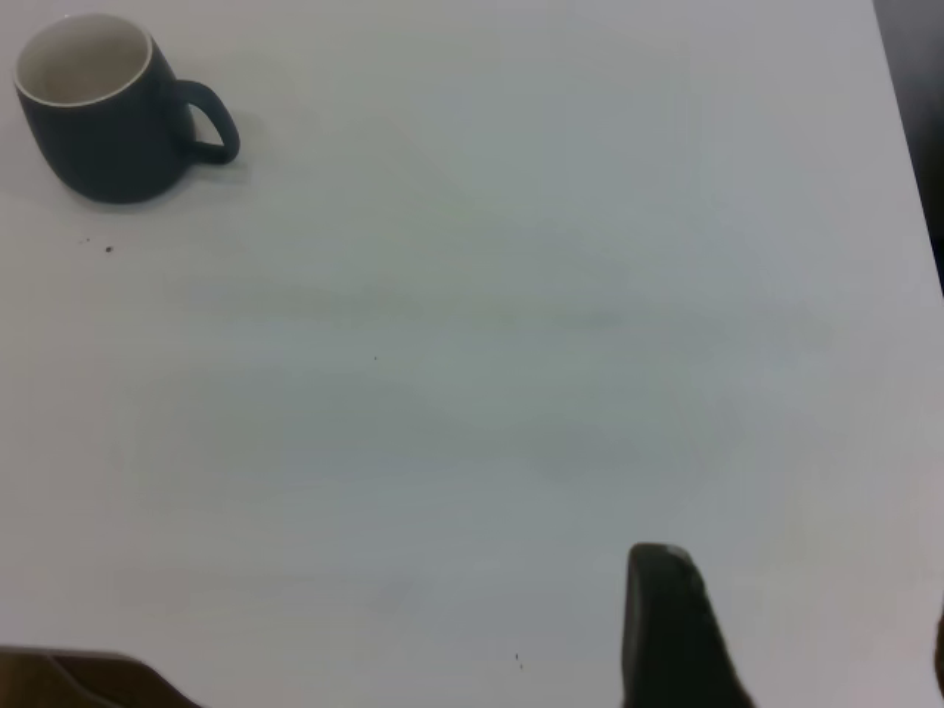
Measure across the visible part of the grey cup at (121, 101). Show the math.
Physical span ≈ 9.5 cm
Edge pixels: (36, 142), (176, 76)
Apparent span = √((176 - 36)² + (142 - 76)²) = 155 px
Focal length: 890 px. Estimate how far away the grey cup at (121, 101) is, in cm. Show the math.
Distance = focal length · physical span / apparent span = 890 · 9.5 / 155 = 54.5 cm
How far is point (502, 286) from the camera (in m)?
0.557
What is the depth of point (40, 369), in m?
0.532
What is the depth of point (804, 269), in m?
0.561
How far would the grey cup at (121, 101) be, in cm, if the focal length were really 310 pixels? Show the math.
Distance = focal length · physical span / apparent span = 310 · 9.5 / 155 = 19.0 cm
